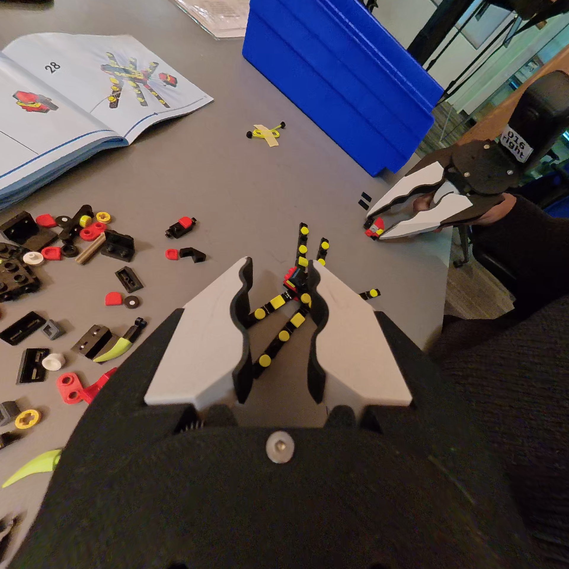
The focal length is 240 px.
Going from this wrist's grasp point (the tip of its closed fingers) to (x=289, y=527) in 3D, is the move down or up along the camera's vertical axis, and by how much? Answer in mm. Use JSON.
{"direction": "down", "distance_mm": 55}

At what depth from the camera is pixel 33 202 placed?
14.6cm

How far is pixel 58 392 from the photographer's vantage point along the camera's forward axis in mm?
117

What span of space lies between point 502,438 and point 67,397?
26.3 cm

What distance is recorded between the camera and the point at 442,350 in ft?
0.856

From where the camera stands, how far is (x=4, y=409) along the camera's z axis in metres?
0.103

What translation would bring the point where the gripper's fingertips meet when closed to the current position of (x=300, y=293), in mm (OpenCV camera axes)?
(13, 22, 39)

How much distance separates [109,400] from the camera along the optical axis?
2.46 inches

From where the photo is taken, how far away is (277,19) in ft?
0.973

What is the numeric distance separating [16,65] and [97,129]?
0.217ft

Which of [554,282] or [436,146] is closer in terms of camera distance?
[554,282]

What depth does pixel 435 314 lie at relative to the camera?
29.5cm

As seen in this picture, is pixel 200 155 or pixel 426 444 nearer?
pixel 426 444

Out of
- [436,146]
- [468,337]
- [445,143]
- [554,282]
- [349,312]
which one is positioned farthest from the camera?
[445,143]

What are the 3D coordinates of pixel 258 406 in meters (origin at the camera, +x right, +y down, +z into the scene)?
(-0.017, 0.080, 0.156)

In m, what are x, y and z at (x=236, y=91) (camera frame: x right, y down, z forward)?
(-0.061, -0.245, 0.303)

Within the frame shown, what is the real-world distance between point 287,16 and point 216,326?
0.399m

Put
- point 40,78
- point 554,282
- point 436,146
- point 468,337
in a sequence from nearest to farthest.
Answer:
point 40,78 < point 468,337 < point 554,282 < point 436,146

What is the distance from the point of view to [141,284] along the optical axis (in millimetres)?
152

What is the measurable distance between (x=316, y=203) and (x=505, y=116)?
2702mm

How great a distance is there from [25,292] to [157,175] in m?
0.121

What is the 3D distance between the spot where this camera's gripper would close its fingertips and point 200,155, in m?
0.155

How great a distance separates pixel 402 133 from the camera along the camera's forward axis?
0.315 meters

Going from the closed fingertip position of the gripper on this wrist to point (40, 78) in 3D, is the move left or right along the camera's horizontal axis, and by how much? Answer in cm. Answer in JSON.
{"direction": "left", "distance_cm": 18.5}

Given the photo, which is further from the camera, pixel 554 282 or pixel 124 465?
pixel 554 282

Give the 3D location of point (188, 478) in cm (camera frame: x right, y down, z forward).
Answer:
(-1.8, 3.7, 4.5)

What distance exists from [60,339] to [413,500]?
164mm
